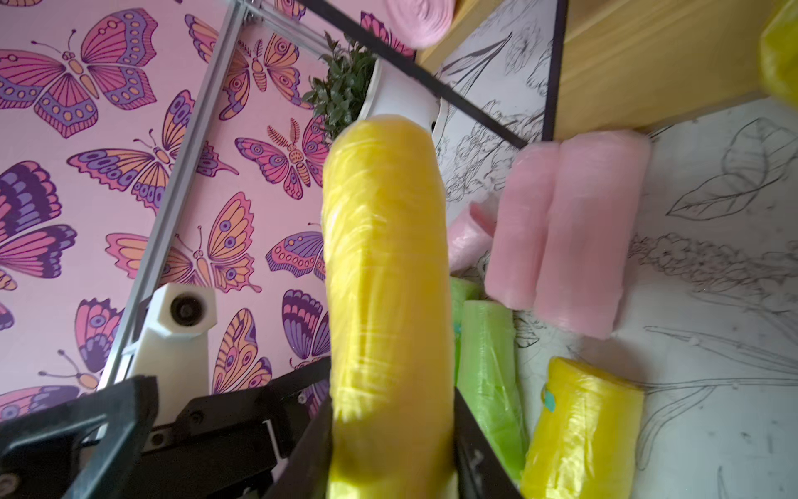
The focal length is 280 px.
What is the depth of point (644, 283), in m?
0.202
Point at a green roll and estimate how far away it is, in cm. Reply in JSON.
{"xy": [486, 381], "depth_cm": 24.4}
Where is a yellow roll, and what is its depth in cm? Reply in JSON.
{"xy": [383, 212], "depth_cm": 8.2}
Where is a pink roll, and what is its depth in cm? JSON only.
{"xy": [602, 158], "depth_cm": 20.0}
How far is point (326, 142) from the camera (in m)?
0.687
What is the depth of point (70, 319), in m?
0.463
